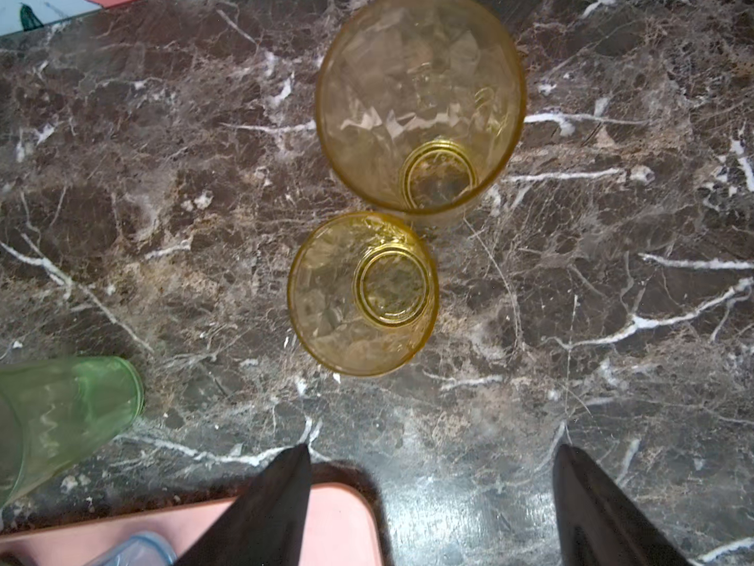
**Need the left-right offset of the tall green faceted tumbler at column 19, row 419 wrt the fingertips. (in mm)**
left by 240 mm

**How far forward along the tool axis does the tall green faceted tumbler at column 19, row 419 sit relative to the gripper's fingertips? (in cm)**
9 cm

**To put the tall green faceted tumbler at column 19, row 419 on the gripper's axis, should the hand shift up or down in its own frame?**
down

